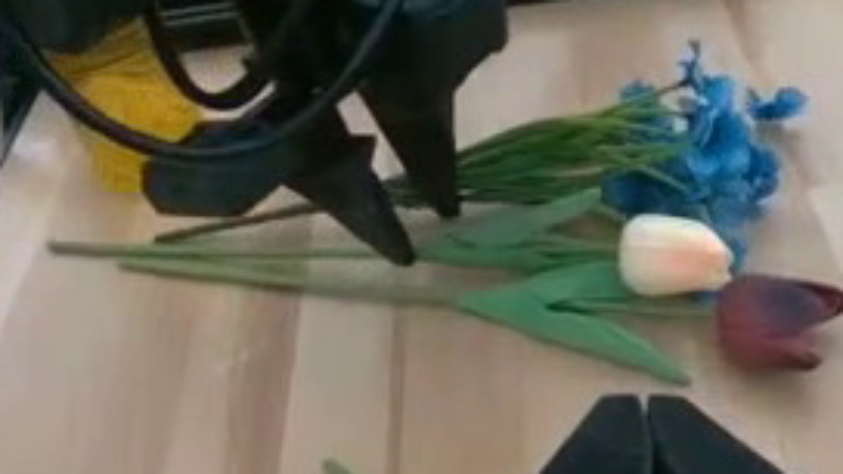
width (the dark red tulip at <776, 311>) (metres)	0.041
the dark red tulip at <776, 311> z-depth (metres)	0.386
